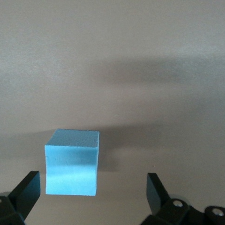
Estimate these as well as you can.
**how much further forward from fingertips to the blue block near (71, 164)
A rough figure will do.**
3 cm.

**The blue block near (71, 164), relative to the gripper: left side or right side?**
Left.

